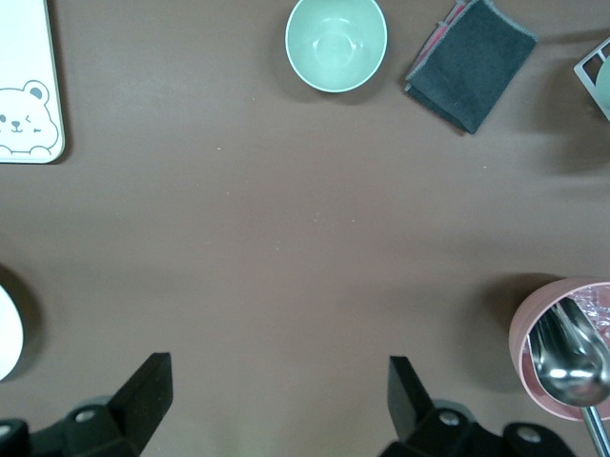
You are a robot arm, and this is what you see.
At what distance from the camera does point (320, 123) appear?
Estimated at 506 mm.
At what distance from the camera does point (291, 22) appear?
Estimated at 446 mm.
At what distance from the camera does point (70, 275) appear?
Estimated at 567 mm.
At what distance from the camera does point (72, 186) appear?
Estimated at 536 mm.
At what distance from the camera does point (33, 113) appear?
Estimated at 514 mm.
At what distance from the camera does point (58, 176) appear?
Estimated at 534 mm.
